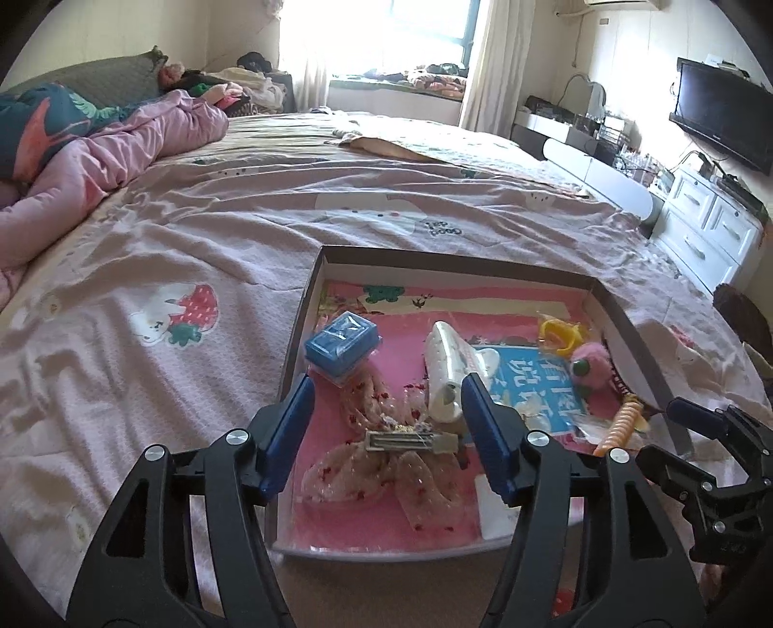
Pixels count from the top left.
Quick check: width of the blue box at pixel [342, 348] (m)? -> 0.045 meters
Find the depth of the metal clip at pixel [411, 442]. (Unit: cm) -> 13.8 centimeters
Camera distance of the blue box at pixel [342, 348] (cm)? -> 17.7 centimeters
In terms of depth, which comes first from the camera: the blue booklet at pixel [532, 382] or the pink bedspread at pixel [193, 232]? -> The blue booklet
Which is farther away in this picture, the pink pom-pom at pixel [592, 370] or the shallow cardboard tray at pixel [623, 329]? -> The shallow cardboard tray
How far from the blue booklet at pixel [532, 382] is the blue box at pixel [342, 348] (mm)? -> 145 millimeters
